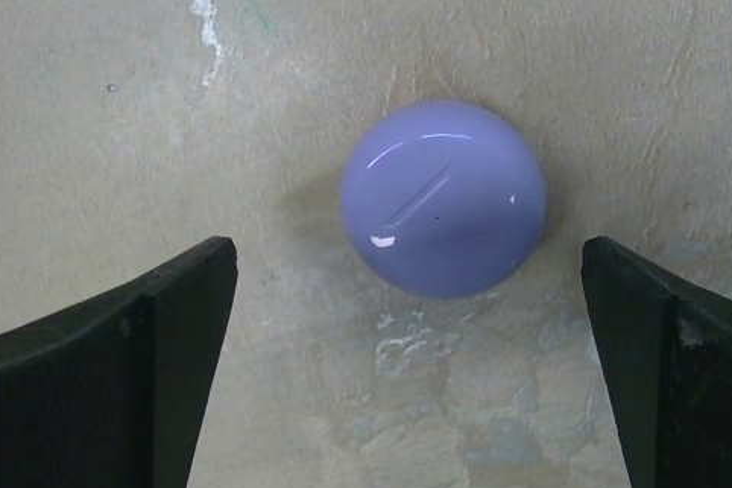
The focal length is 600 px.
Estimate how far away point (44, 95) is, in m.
0.165
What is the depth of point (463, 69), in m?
0.147
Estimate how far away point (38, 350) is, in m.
0.079
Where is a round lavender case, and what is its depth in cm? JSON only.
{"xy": [441, 181], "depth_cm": 13.6}
